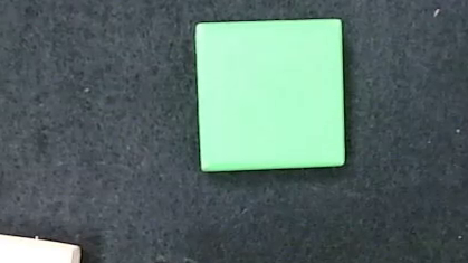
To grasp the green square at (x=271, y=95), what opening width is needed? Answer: 0.036 m
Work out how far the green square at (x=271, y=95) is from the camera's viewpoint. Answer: 0.125 m
